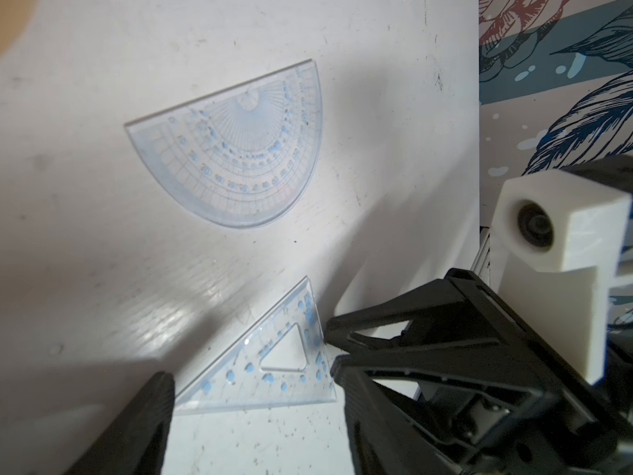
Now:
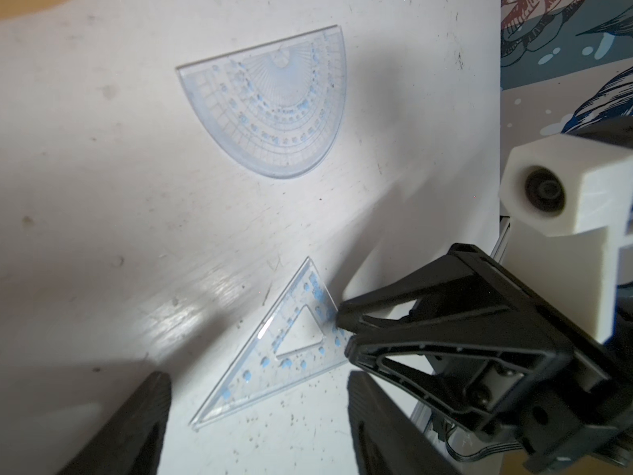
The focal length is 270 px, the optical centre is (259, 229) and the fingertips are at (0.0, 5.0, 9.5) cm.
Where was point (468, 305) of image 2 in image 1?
[458, 333]
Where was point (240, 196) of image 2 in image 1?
[206, 252]
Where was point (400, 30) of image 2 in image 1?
[378, 57]
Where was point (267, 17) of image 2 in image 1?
[233, 58]
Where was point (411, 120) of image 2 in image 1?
[391, 146]
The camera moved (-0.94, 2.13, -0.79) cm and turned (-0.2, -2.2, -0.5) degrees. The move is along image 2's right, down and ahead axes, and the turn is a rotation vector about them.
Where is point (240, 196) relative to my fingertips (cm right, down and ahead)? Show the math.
Match in image 1: (206, 252)
Lens distortion: small
With the camera's turn undone = (206, 252) rotated by (0.2, 2.2, 0.5) degrees = (217, 250)
Shift in y = 250 - 196 = 54 px
Pixels from centre = 250 - 229 = 21 px
Depth = (focal length · move down - pixels from centre · move ahead) / shift = (270 · 2.13 - 21 · (-0.79)) / 54 = (575.1 - (-16.59)) / 54 = 591.69 / 54 = 11.0 cm
Right of the camera = (x - centre x) · depth / focal length = (240 - 259) · 11.0 / 270 = -0.8 cm
Down from the camera = (y - centre y) · depth / focal length = (196 - 229) · 11.0 / 270 = -1.3 cm
From the fingertips = (right, down, depth) - fingertips = (-0.8, -1.3, 11.0) - (0.0, 5.0, 9.5) = (-0.8, -6.3, 1.5) cm
Between the fingers? no
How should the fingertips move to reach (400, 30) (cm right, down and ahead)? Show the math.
Match in image 1: (378, 57)
Lens distortion: small, but non-square pixels can throw off triangulation
Estimated depth ≈ 19.5 cm
Right of the camera ≈ 10.2 cm
Down from the camera ≈ -13.5 cm
From the fingertips = (right, down, depth) - fingertips = (10.2, -13.5, 19.5) - (0.0, 5.0, 9.5) = (10.2, -18.5, 10.0) cm
Between the fingers? no
